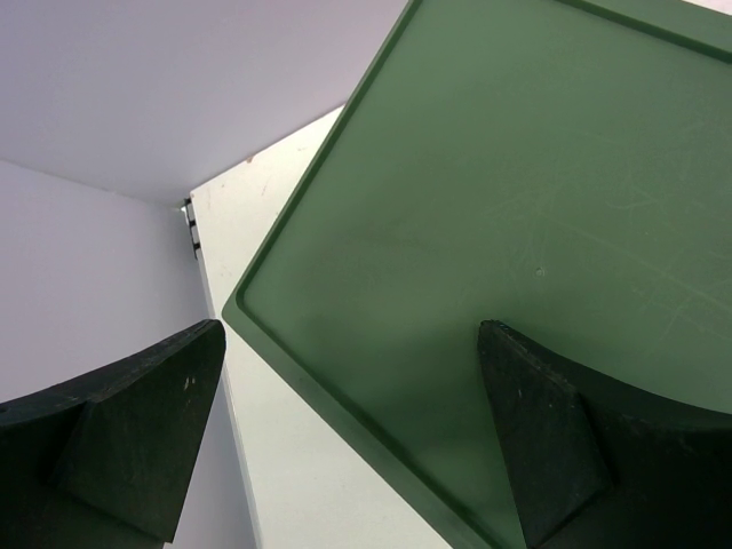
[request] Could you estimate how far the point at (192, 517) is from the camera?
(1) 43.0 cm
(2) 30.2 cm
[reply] (1)
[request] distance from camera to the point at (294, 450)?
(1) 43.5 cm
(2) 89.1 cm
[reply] (1)
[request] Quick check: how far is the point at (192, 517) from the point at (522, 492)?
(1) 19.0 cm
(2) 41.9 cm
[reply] (2)
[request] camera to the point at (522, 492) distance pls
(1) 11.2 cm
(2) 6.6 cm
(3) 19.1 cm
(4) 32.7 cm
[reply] (1)
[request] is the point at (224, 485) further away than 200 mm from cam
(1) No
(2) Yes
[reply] (2)
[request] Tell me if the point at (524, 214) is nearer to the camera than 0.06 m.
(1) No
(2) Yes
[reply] (1)
